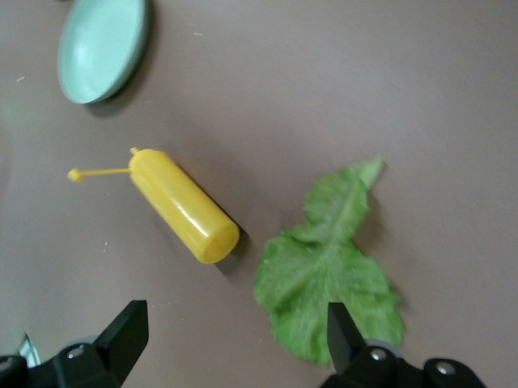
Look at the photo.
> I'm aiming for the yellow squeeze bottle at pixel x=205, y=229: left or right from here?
left
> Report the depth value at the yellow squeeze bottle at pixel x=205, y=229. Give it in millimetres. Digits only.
279
